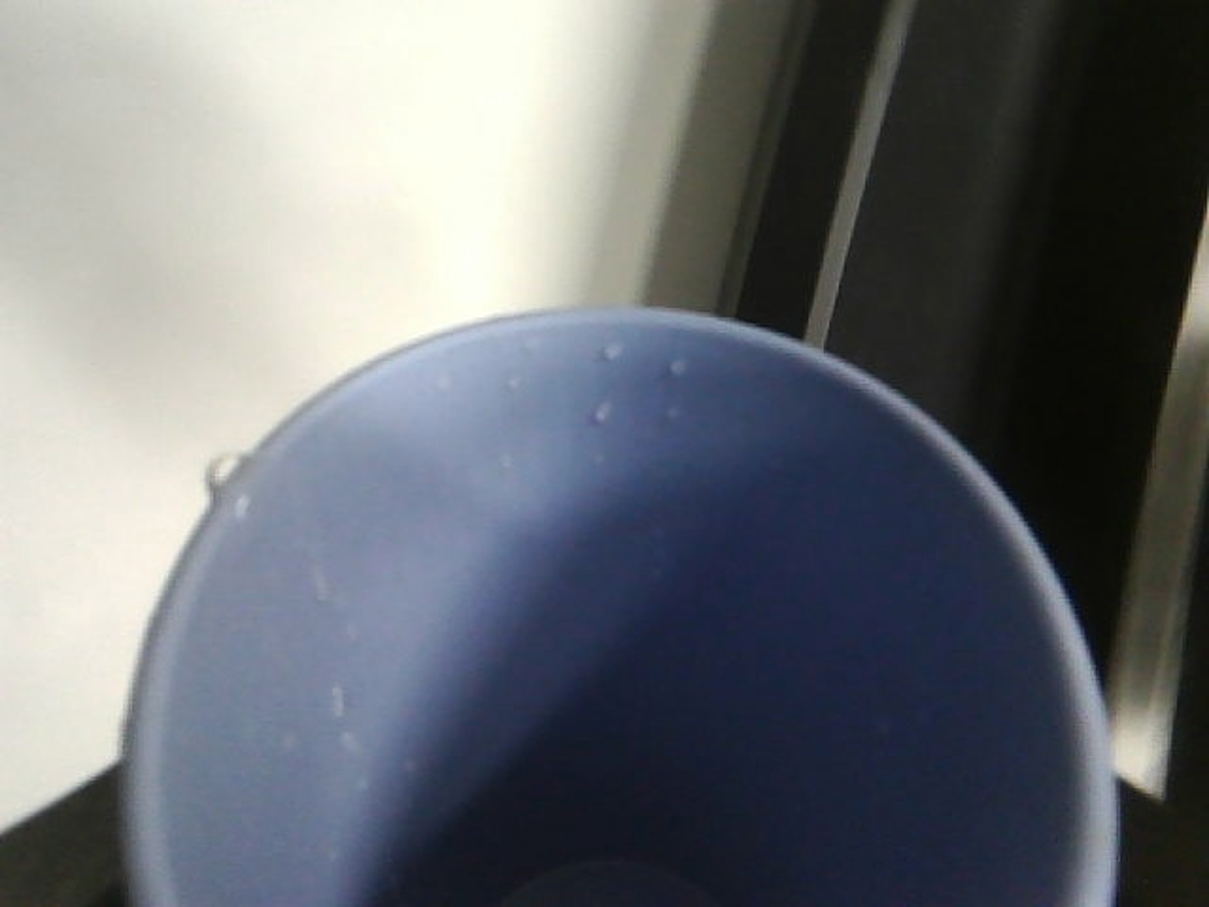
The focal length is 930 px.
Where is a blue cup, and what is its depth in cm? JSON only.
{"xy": [618, 605], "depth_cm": 12.6}
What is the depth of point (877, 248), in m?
0.279
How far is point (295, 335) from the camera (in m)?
0.318
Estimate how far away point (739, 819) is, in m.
0.136
